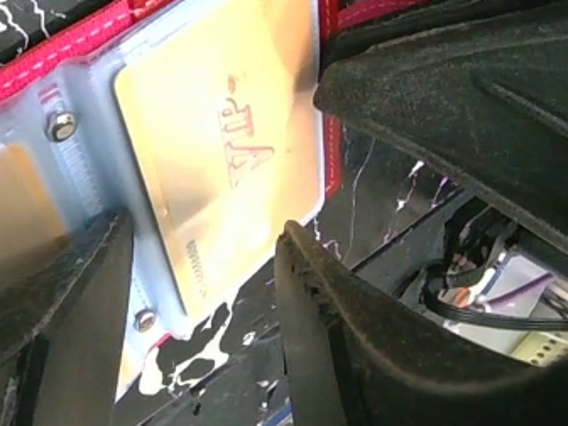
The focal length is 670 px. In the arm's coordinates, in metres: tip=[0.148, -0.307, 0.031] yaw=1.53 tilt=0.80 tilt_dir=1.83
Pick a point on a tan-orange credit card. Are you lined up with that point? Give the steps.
Tan-orange credit card: at (222, 119)
Going straight down, the gripper lands at: (185, 221)
Error right in the picture ≈ 0.012 m
Error up in the picture ≈ 0.023 m
Picture right, in the arm's axes = (cos(yaw), sin(yaw)) = (cos(1.53), sin(1.53)) = (0.041, 0.999)
Picture up, in the arm's axes = (-sin(yaw), cos(yaw)) = (-0.999, 0.041)
Move = error right * picture right + error up * picture up = 0.012 * (0.041, 0.999) + 0.023 * (-0.999, 0.041) = (-0.022, 0.013) m
Goal = tip + move = (0.148, -0.307) + (-0.022, 0.013) = (0.126, -0.294) m
Length of the move = sqrt((-0.022)^2 + 0.013^2) = 0.026 m
Lined up (within 0.02 m)? 0.026 >= 0.02, so no
